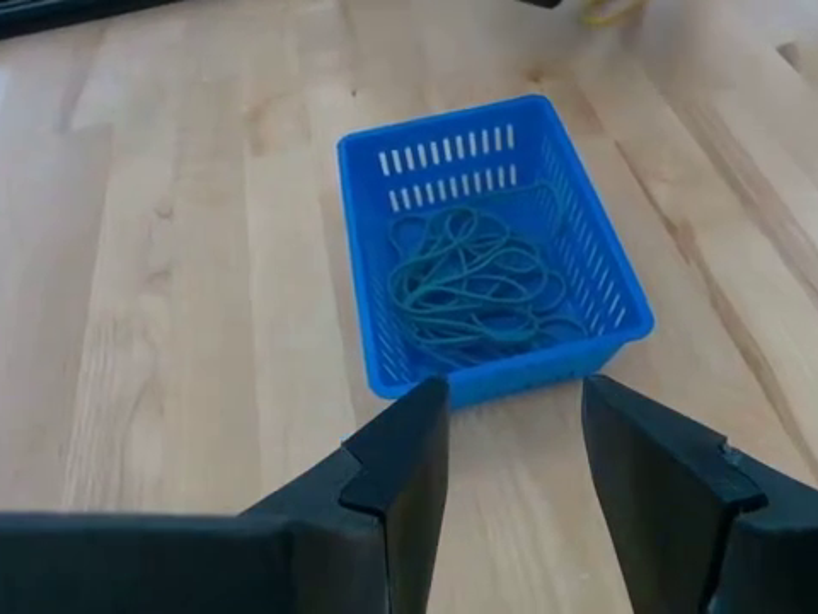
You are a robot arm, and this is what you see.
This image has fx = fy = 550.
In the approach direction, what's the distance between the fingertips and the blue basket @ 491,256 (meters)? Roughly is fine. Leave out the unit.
0.19
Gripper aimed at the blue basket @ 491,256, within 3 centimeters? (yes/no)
Yes.
